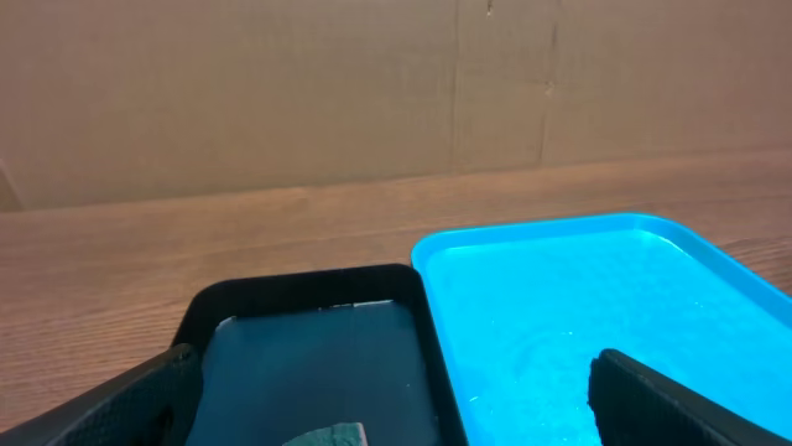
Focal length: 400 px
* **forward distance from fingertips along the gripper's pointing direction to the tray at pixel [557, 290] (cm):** 23.8
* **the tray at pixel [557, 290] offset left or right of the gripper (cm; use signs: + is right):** 14.9
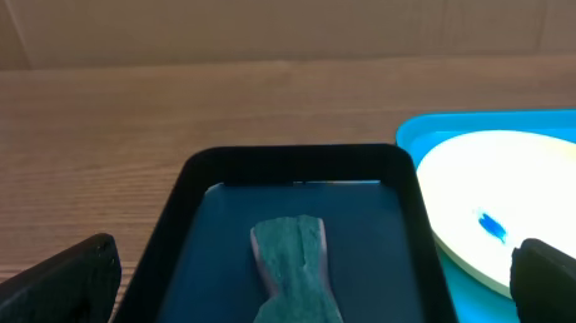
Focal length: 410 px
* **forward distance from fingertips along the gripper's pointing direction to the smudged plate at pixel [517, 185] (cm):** 21.7
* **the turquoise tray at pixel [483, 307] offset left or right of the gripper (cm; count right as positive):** 10.8
